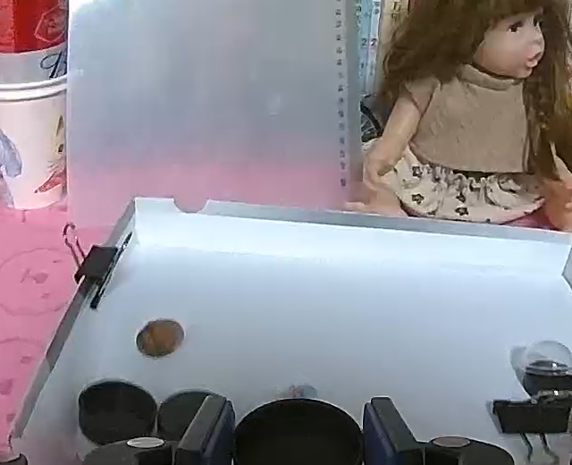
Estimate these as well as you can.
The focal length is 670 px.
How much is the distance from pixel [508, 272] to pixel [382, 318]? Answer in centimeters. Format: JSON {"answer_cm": 11.4}
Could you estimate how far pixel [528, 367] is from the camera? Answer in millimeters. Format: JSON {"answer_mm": 329}
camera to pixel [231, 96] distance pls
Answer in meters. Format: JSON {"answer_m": 0.501}
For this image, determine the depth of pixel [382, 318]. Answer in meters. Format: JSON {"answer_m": 0.372}
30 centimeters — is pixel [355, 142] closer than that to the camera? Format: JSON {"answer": false}
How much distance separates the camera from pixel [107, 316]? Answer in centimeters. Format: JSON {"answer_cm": 34.3}
